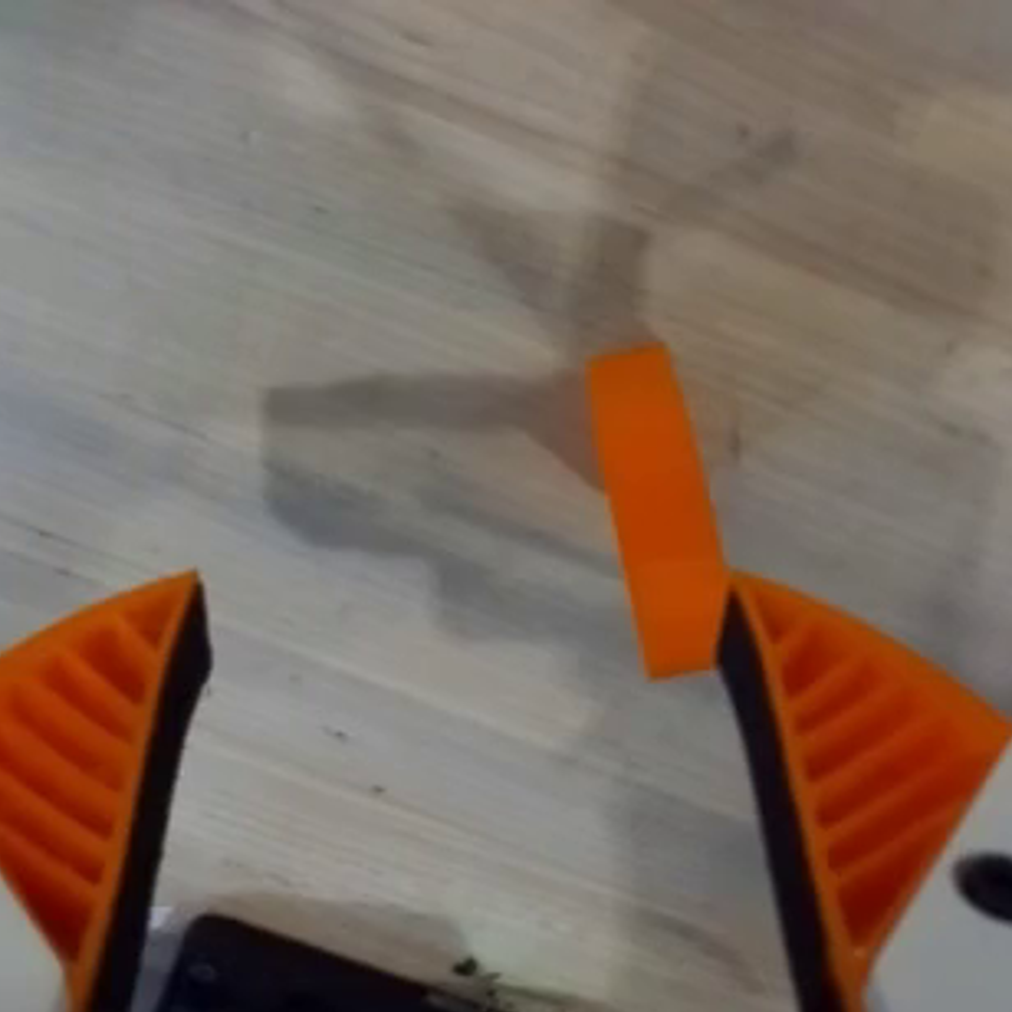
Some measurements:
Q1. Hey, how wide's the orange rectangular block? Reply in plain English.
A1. I'd put it at 1.9 centimeters.

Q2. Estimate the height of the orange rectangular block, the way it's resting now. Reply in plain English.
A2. Its top is 8.9 centimeters up.

